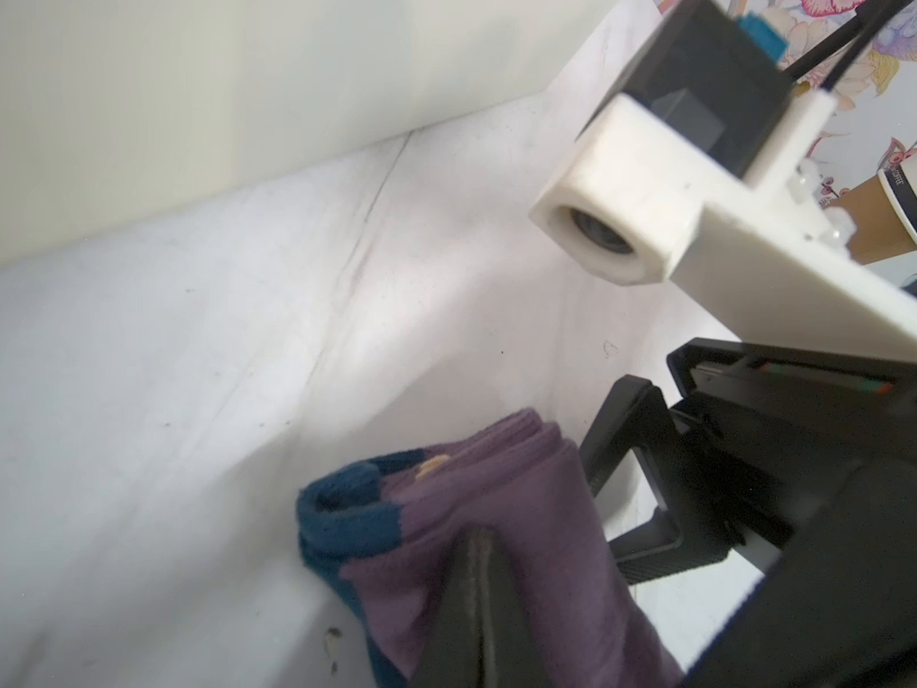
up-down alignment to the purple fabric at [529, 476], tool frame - up 0.013 m
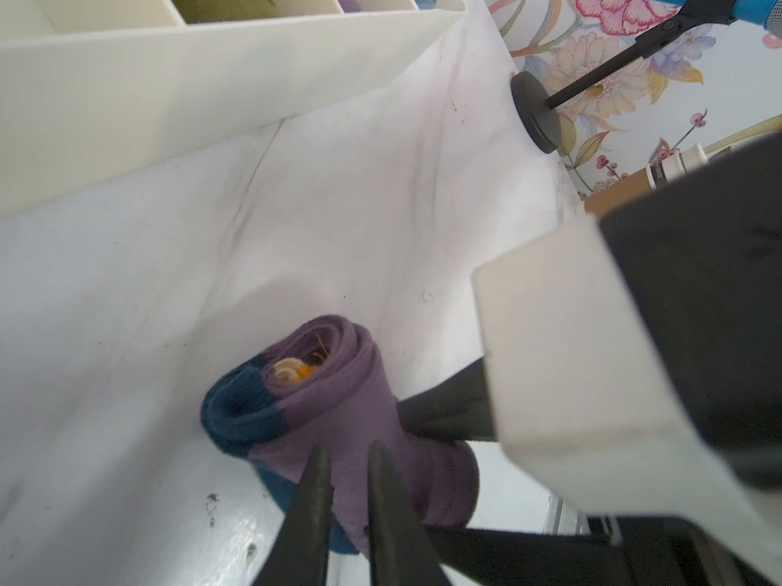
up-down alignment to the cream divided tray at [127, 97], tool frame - up 0.083 m
